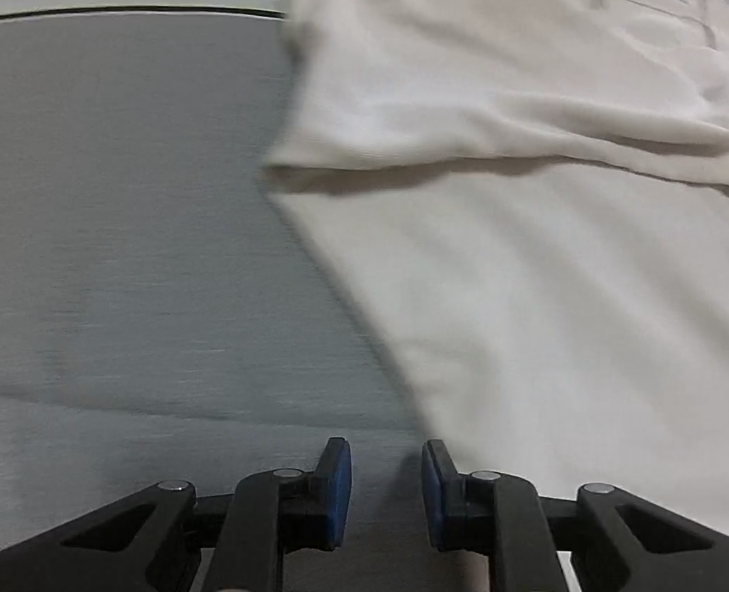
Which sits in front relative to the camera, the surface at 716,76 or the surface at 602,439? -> The surface at 602,439.
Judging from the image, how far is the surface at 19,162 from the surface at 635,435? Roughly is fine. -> 32 cm.
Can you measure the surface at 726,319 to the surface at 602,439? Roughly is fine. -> 10 cm.
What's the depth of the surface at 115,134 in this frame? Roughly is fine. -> 22 cm.
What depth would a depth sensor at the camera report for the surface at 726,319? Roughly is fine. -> 22 cm.
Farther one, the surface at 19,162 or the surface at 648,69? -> The surface at 648,69.
